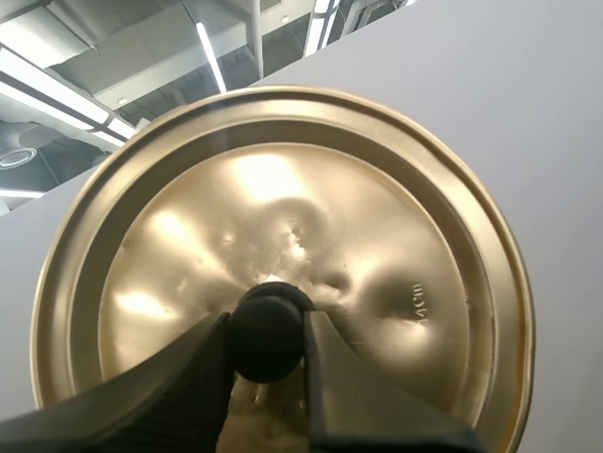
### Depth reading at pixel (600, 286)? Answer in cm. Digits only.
38.9

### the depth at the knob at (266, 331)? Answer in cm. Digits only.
11.9

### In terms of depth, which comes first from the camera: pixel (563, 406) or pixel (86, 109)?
pixel (563, 406)

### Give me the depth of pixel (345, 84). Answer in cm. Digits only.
39.3

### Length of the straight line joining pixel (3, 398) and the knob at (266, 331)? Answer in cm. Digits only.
39.4

